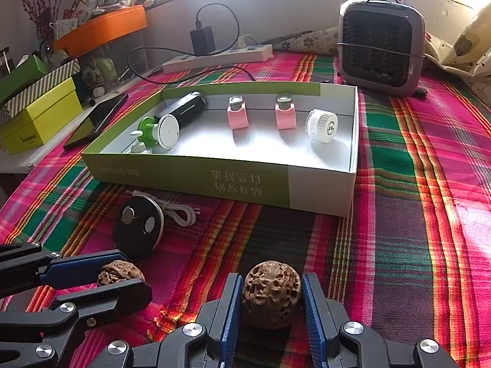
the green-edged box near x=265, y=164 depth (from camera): 14.1 centimeters
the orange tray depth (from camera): 38.2 centimeters
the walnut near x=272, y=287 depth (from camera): 10.2 centimeters
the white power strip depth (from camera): 43.3 centimeters
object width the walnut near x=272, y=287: 2.5 centimeters
